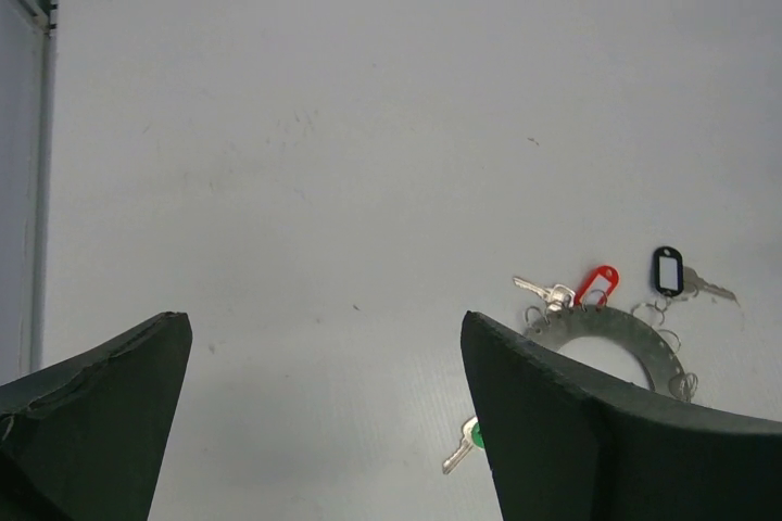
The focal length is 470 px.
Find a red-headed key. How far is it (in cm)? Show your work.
Pixel: (597, 287)
Edges: (586, 304), (611, 266)
Apparent span = sqrt((611 - 586)^2 + (304 - 266)^2) = 45 px
Real span: about 4.1 cm
Distance from the camera = focal length * real span / apparent span = 470 * 4.1 / 45 = 42.8 cm
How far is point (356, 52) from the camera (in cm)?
50.0
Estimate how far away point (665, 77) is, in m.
0.45
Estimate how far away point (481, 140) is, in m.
0.46
